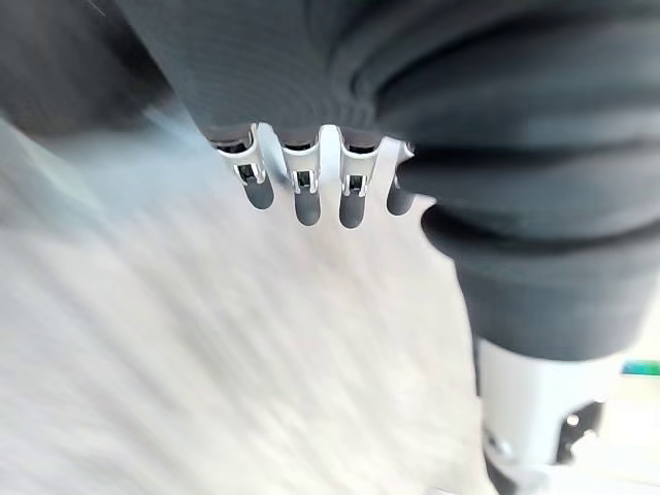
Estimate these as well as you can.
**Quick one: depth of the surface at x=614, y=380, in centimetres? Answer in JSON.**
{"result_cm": 6.8}

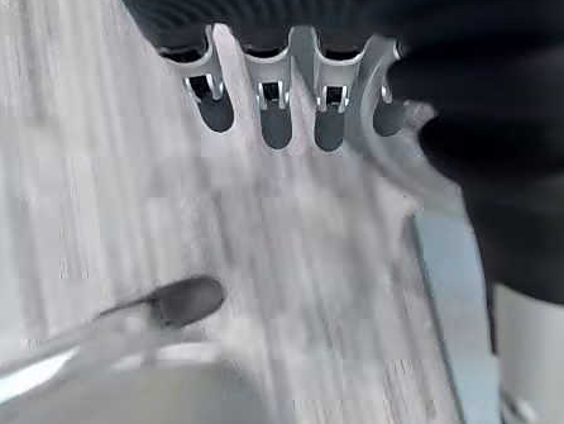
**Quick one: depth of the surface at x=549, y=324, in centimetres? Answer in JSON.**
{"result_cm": 6.8}

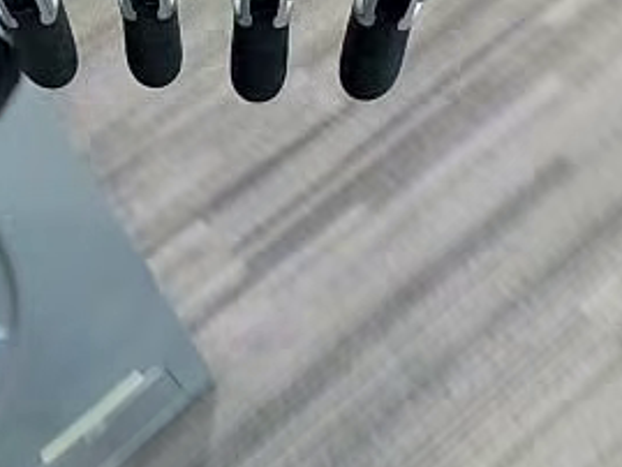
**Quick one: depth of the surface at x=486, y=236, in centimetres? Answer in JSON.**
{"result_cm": 69.9}

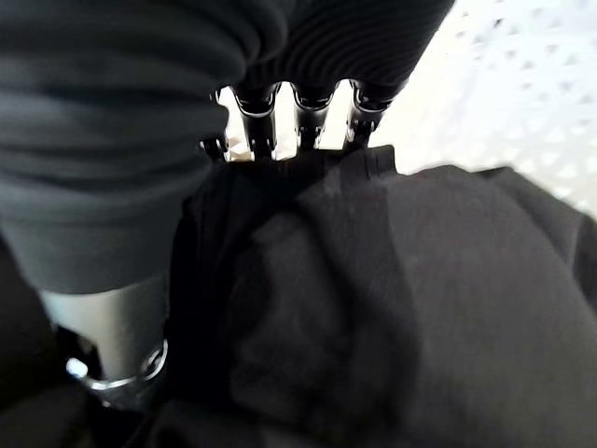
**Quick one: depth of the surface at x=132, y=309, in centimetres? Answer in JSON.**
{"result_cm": 7.7}

